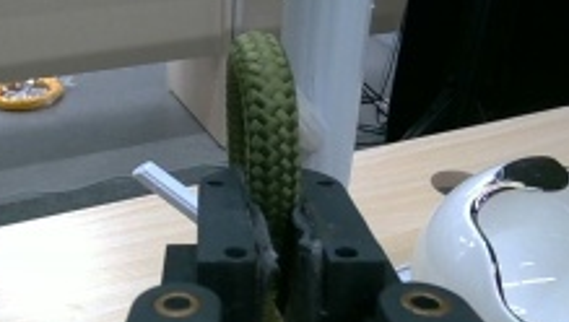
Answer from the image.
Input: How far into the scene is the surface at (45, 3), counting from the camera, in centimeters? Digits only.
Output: 136.5
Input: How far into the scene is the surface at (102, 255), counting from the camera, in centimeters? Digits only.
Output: 37.7
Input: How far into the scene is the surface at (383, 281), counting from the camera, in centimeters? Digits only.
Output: 8.0
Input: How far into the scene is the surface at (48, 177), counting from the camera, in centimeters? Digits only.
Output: 162.9
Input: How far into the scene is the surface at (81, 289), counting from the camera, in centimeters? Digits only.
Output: 34.6
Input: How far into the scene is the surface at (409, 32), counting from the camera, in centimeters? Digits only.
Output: 149.7
